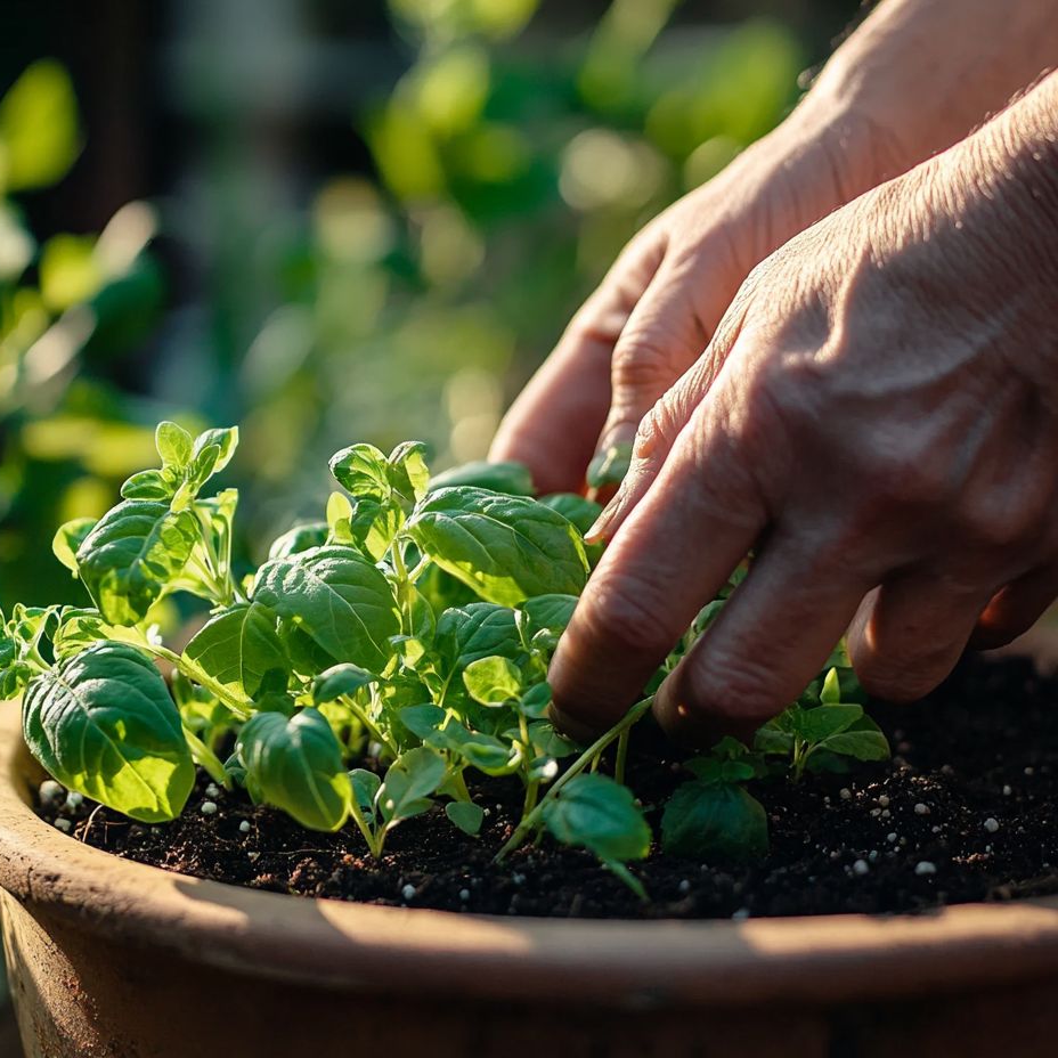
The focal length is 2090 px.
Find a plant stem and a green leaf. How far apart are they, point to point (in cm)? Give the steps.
Plant stem: at (571, 774), depth ≈ 55.2 cm
Green leaf: at (499, 544), depth ≈ 55.0 cm
Difference in the image plane ≈ 6.4 cm
Depth difference = 55.2 - 55.0 = 0.2 cm
Distance = √(difference in the image plane² + depth difference²) = √(6.4² + 0.2²) = 6.4 cm
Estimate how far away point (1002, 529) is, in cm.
51.4
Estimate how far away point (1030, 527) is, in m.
0.518
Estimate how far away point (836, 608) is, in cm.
51.9
